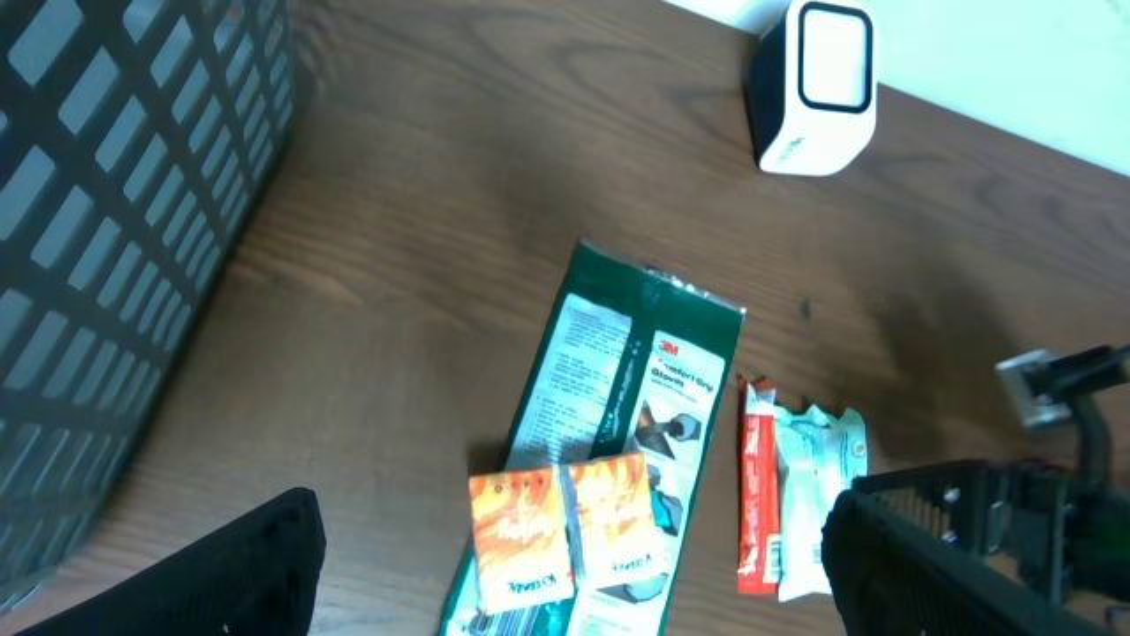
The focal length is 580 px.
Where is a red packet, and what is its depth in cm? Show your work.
Location: (760, 559)
Endpoints: (759, 380), (759, 594)
Size in pixels = 594 - 380 = 214 px
Physical size ≈ 15.0 cm
Distance from the camera = focal length * physical size / size in pixels = 580 * 15.0 / 214 = 40.7 cm
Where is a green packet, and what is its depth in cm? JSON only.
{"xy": [622, 394], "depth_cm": 40.2}
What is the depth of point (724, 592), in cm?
39.1
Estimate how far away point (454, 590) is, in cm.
34.7
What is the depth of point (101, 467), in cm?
29.0
